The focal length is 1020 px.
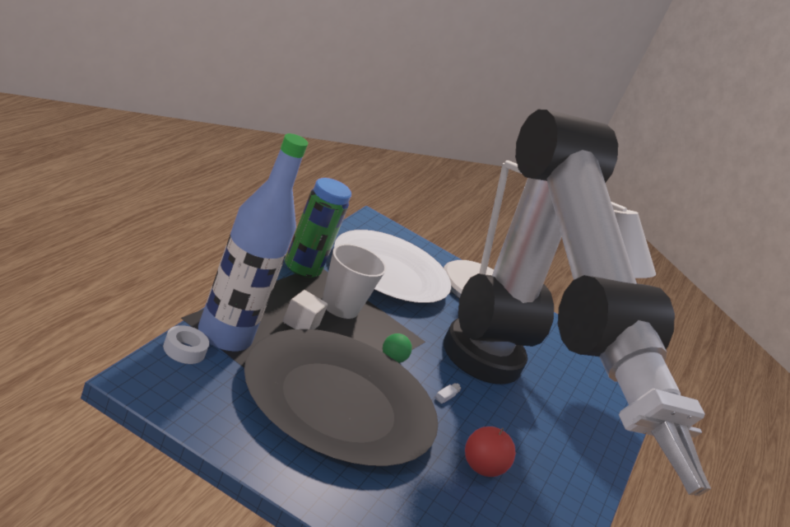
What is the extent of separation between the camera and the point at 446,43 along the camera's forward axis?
4.522 metres

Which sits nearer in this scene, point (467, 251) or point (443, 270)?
point (443, 270)

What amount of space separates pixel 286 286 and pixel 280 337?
16.8 centimetres

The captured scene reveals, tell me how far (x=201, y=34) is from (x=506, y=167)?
8.456 feet

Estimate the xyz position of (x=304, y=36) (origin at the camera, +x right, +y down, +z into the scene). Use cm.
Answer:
(-37.2, -92.8, 419.2)

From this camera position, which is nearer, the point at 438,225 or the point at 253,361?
the point at 253,361

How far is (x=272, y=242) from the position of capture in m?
1.279

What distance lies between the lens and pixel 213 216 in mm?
3589

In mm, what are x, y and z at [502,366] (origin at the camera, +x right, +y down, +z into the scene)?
(159, 153, 1518)

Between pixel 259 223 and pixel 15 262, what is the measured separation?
190.2 cm

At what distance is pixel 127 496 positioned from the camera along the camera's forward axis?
2.341m

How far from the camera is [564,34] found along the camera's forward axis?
478.7cm

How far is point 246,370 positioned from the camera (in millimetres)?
1299

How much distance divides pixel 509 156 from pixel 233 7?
1.702 metres

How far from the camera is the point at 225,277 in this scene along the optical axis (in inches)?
51.66

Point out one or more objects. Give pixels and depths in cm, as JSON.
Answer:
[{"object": "plate", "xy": [341, 397], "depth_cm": 135.4}, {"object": "block", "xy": [304, 311], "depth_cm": 144.0}]

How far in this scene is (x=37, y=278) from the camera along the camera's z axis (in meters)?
2.905
